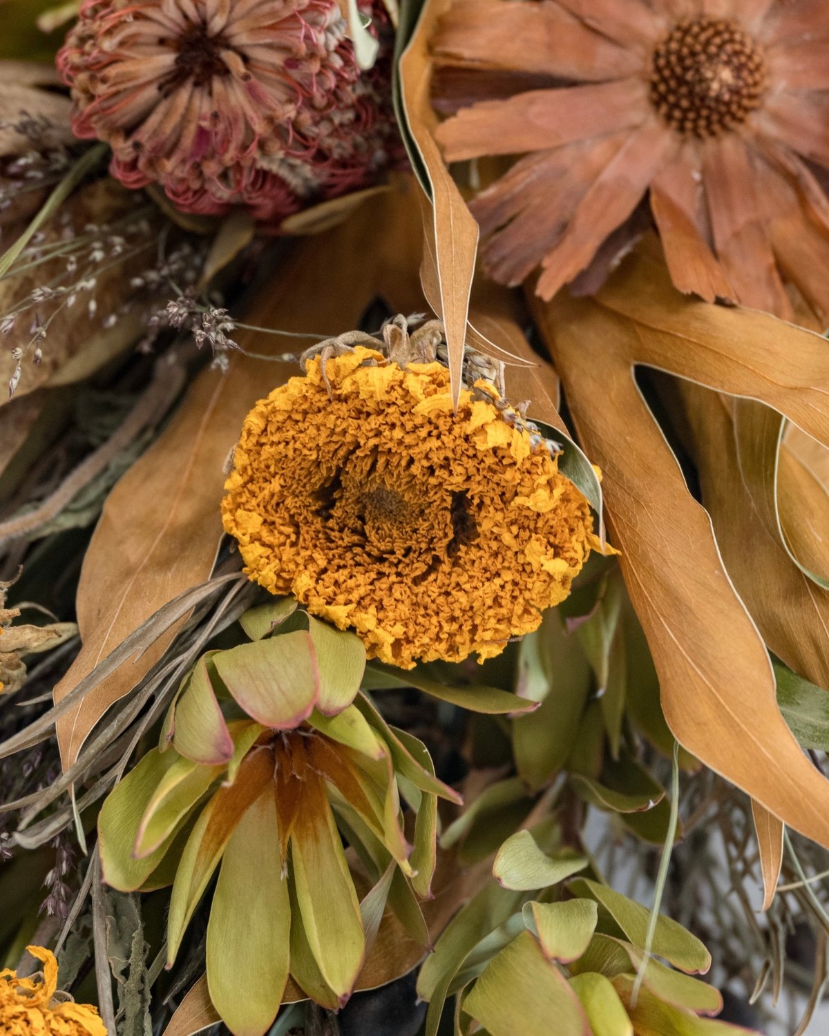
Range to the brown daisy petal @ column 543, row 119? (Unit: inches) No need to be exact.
10

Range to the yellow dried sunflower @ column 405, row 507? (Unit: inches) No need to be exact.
9

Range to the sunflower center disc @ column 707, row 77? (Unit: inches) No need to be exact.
10

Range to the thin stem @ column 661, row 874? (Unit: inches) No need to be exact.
8

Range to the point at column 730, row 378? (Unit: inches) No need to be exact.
9

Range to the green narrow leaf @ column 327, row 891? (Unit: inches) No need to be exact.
9

